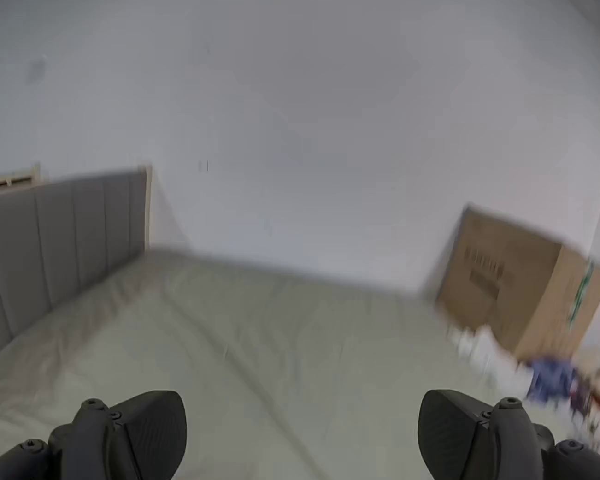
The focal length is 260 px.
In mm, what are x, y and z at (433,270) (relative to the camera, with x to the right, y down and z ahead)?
(677, 143, 1211)

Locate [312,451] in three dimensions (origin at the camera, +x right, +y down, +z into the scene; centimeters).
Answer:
(2.2, 36.9, 35.8)

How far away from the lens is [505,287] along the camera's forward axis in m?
0.789

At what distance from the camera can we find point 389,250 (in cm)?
118.3

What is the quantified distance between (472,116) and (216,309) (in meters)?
1.392

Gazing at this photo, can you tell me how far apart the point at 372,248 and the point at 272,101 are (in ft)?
2.592

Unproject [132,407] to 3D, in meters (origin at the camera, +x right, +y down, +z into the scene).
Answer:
(-0.054, 0.051, 0.060)

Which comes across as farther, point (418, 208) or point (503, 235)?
point (418, 208)

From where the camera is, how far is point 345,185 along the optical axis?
3.660 feet

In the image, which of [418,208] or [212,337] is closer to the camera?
[212,337]

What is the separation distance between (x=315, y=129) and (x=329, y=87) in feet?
0.661

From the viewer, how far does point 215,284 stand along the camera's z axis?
906 millimetres

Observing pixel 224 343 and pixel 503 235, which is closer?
pixel 224 343

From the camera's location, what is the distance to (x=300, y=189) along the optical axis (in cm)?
112.0

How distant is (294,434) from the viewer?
0.389 meters

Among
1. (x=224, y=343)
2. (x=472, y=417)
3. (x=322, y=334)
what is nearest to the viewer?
(x=472, y=417)

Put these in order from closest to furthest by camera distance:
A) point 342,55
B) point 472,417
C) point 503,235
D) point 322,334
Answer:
point 472,417 → point 322,334 → point 503,235 → point 342,55

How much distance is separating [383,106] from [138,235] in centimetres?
120.4

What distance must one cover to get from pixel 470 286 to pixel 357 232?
580 mm

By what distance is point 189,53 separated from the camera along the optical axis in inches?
37.39

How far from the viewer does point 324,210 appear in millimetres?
1142

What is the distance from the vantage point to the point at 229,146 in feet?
3.513

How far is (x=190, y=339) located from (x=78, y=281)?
1.494 feet
